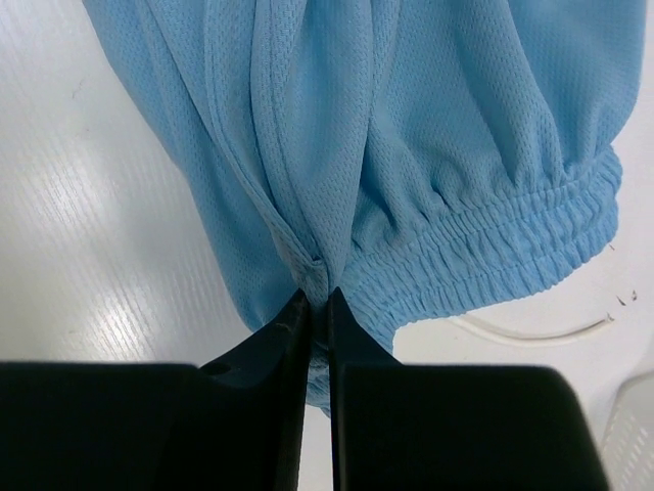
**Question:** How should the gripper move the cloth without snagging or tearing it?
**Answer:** Lift it slowly and don't yank.

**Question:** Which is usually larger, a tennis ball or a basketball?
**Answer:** A basketball.

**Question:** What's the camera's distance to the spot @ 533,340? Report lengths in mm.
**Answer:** 278 mm

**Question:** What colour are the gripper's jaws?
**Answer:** Black.

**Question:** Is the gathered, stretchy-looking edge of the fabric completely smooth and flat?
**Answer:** No, it's ruched and wrinkled.

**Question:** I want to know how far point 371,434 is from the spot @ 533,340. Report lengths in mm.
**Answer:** 287 mm

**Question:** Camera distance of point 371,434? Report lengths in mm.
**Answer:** 30 mm

